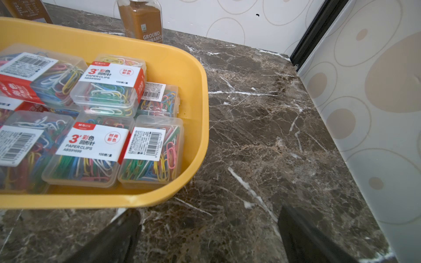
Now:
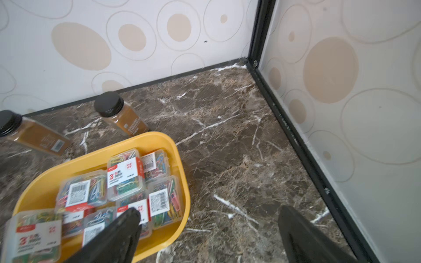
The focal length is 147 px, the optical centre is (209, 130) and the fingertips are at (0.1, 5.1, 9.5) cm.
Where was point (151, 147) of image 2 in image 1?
[164, 78]
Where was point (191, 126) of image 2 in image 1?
[218, 84]
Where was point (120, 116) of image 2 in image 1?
[141, 8]
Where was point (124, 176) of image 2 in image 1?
[112, 79]
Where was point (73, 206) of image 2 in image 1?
[5, 77]
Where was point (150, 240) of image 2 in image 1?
[106, 192]
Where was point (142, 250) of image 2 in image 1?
[87, 193]
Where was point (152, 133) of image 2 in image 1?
[181, 51]
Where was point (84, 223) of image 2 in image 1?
[9, 118]
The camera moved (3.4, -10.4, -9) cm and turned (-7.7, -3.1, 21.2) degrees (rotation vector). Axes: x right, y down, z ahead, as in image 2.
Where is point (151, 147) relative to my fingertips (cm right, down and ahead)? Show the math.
Same point in image 1: (164, 78)
Lens distortion: small
Corrected for the turn = (164, 78) rotated by (7.7, 3.1, -21.2) degrees = (151, 76)
Disparity in y = 76 - 147 = -71 px
Pixels from centre = 76 - 130 = -54 px
Depth = (focal length * move down - pixels from centre * move ahead) / disparity = (147 * (-10.4) - (-54) * (-9)) / (-71) = (-1528.8 - 486) / (-71) = -2014.8 / (-71) = 28.4 cm
Right of the camera ~ -11.3 cm
Down from the camera ~ 3.0 cm
Offset = (right, down, depth) - fingertips = (-11.3, 3.0, 28.4) - (0.1, 5.1, 9.5) = (-11.4, -2.1, 18.9) cm
Is that point where the fingertips would close? no
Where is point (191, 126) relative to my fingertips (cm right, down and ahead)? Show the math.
Same point in image 1: (218, 84)
Lens distortion: small
Corrected for the turn = (218, 84) rotated by (7.7, 3.1, -21.2) degrees = (205, 60)
Disparity in y = 60 - 126 = -66 px
Pixels from centre = 60 - 130 = -70 px
Depth = (focal length * move down - pixels from centre * move ahead) / disparity = (147 * (-10.4) - (-70) * (-9)) / (-66) = (-1528.8 - 630) / (-66) = -2158.8 / (-66) = 32.7 cm
Right of the camera = (x - centre x) * depth / focal length = (191 - 209) * 32.7 / 147 = -4.0 cm
Down from the camera = (y - centre y) * depth / focal length = (126 - 130) * 32.7 / 147 = -0.9 cm
Offset = (right, down, depth) - fingertips = (-4.0, -0.9, 32.7) - (0.1, 5.1, 9.5) = (-4.1, -6.0, 23.2) cm
Is that point where the fingertips would close? no
